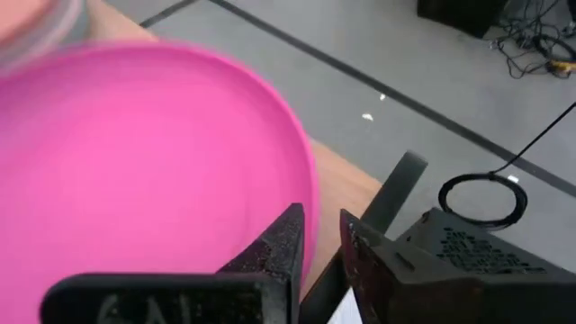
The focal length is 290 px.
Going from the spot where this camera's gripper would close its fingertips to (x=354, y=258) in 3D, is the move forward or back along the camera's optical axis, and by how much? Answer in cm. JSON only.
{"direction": "back", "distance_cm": 2.3}

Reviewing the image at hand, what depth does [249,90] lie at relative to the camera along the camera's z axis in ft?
0.58

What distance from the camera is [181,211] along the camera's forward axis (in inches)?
6.07

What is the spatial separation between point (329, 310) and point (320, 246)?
0.098 feet

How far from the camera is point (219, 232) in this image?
0.486 ft

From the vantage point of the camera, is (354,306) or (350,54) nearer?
(354,306)

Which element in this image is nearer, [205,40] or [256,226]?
[256,226]

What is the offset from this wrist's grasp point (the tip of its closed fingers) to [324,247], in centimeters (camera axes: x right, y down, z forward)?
(0.7, 2.4, 3.9)

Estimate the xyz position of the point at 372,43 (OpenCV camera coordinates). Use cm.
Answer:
(51.6, -74.8, 180.6)

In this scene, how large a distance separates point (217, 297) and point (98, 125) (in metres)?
0.17

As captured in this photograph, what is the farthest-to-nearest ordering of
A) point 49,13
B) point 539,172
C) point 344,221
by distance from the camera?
point 539,172 > point 49,13 > point 344,221

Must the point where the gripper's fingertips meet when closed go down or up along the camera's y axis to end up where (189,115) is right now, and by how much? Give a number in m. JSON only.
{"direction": "up", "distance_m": 0.048}

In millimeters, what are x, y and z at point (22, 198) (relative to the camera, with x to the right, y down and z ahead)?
(-140, 18, 151)

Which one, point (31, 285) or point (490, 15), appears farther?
point (490, 15)

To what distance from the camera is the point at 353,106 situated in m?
1.54

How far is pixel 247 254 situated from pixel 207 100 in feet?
0.44

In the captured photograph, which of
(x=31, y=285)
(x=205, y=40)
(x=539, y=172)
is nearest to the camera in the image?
(x=31, y=285)

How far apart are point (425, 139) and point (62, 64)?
5.049 feet

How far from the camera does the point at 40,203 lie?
0.491ft

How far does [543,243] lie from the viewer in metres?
1.22

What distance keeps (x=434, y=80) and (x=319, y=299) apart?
1.83 meters

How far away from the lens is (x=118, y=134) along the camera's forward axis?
0.17 metres

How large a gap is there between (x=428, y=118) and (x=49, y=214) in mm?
1655

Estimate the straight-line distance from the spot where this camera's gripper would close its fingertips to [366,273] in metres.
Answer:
0.04

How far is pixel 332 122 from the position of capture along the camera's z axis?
147.8 centimetres

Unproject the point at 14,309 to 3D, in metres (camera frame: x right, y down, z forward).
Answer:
(-0.118, 0.063, 0.125)

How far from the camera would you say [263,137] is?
0.17 meters
